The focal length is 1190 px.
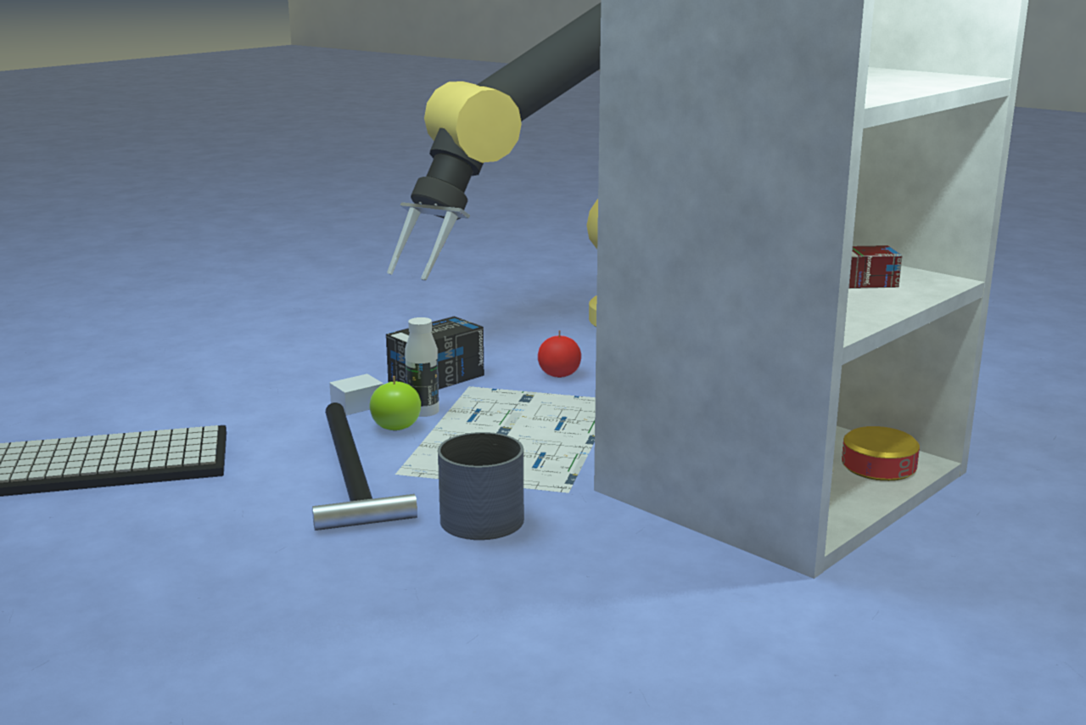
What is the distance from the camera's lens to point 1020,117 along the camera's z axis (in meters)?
4.08

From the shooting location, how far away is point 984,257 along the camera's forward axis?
131.4 centimetres

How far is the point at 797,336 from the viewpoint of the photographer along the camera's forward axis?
44.28 inches

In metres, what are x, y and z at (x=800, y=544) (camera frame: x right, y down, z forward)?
(0.255, 0.180, 1.183)

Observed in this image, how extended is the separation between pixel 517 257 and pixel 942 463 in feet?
3.70

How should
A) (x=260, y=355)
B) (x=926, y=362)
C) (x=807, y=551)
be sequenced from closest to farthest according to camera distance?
1. (x=807, y=551)
2. (x=926, y=362)
3. (x=260, y=355)

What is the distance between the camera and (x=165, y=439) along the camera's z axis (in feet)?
4.81

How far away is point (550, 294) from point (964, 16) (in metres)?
0.98

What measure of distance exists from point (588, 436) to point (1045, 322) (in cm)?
89.7

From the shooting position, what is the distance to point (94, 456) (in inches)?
55.84

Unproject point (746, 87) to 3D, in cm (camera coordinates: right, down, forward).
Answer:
(18.6, -25.2, 109.5)

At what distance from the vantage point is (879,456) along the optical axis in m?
1.34

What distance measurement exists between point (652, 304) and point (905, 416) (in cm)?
39.5

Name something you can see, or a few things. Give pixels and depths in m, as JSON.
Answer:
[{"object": "keyboard", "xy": [112, 460], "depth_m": 1.407}]

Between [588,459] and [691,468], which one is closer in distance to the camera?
[691,468]

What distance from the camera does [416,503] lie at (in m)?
1.29

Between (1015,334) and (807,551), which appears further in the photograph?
(1015,334)

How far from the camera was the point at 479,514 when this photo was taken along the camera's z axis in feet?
4.09
